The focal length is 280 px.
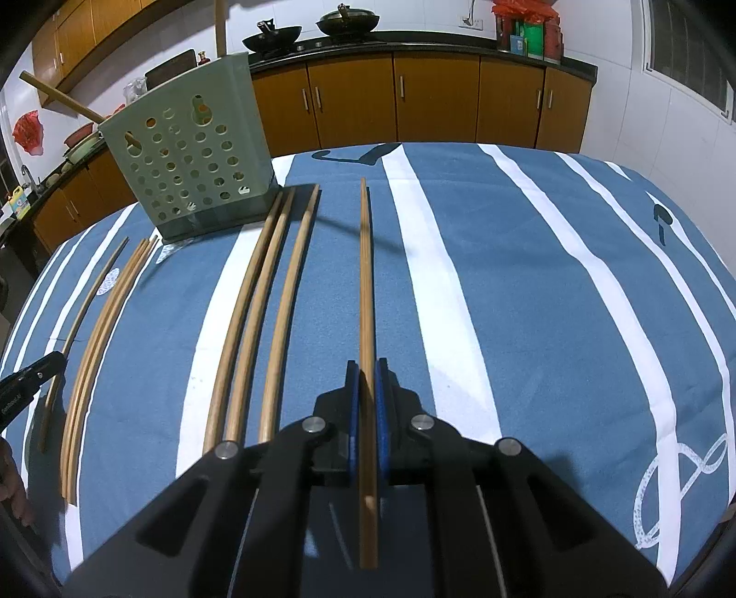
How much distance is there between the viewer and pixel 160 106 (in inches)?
4.91

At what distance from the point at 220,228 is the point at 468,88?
1374mm

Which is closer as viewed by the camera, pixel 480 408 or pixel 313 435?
pixel 313 435

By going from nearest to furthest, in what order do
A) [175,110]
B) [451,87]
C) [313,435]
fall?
[313,435]
[175,110]
[451,87]

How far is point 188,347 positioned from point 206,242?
11.0 cm

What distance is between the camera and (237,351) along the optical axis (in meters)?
0.147

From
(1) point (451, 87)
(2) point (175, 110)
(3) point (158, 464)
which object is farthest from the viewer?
(1) point (451, 87)

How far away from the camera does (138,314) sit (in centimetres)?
17.2

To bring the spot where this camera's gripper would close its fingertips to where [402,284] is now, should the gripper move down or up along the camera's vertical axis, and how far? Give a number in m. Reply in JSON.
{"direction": "up", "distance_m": 0.046}

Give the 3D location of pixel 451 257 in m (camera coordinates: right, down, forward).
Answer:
(0.057, -0.028, 0.180)

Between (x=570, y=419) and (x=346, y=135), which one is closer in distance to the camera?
(x=570, y=419)

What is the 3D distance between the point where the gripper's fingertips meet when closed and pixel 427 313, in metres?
0.049

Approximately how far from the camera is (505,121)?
112.5 centimetres

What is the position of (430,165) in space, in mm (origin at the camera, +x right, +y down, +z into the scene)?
(68, -142, 270)

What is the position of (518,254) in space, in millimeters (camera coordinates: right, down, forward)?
(108, -32, 178)

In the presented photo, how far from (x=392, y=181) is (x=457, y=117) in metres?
1.262

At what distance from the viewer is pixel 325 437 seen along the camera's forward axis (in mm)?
72

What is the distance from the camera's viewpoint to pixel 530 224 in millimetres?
200

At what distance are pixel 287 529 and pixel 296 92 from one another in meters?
1.412

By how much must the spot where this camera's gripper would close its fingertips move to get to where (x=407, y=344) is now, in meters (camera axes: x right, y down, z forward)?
(0.020, -0.014, 0.013)

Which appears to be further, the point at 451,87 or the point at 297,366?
the point at 451,87

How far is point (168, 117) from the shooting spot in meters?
0.135

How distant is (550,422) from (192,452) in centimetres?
17.9

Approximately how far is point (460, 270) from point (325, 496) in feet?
0.485

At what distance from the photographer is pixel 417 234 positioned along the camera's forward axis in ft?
0.649

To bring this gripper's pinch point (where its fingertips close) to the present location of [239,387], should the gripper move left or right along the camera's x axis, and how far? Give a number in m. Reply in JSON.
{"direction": "left", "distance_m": 0.066}

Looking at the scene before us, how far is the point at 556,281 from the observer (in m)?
0.159
